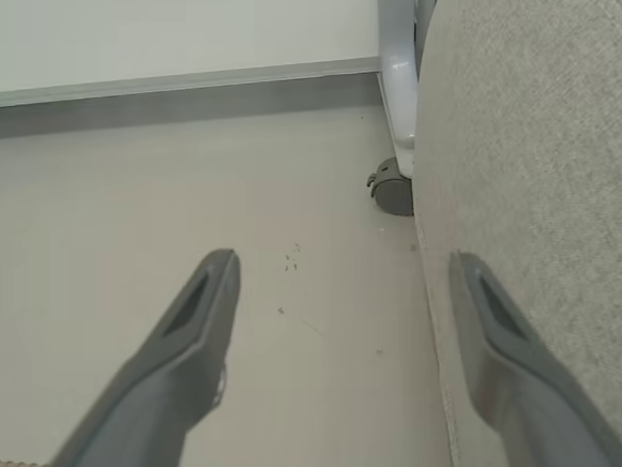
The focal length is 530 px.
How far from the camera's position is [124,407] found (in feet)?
0.242

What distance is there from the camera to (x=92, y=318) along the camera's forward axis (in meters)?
0.506

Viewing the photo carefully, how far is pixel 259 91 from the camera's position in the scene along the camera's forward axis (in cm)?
72.9

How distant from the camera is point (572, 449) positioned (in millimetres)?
67

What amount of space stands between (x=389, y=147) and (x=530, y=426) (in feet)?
1.867

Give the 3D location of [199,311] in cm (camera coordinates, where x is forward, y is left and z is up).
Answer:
(9.1, 1.9, -1.4)

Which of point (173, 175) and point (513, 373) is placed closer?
point (513, 373)

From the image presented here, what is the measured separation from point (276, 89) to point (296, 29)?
0.136 metres

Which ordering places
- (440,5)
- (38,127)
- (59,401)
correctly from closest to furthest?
1. (440,5)
2. (59,401)
3. (38,127)

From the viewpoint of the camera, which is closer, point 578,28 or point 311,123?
point 578,28

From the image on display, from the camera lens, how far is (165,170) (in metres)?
0.638

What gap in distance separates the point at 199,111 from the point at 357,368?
432 mm

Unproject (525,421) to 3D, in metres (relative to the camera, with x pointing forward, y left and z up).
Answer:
(0.074, -0.030, -0.027)

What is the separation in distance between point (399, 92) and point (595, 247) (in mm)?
461

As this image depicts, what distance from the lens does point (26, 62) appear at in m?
0.624

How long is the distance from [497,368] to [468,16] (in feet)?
0.704

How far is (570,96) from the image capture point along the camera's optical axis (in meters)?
0.165

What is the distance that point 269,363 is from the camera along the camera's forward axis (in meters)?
0.454

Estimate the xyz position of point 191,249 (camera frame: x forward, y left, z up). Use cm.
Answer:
(54.9, 12.5, -1.6)

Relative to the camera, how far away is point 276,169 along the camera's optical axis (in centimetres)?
61.9

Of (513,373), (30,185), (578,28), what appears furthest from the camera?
(30,185)

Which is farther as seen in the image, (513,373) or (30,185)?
(30,185)
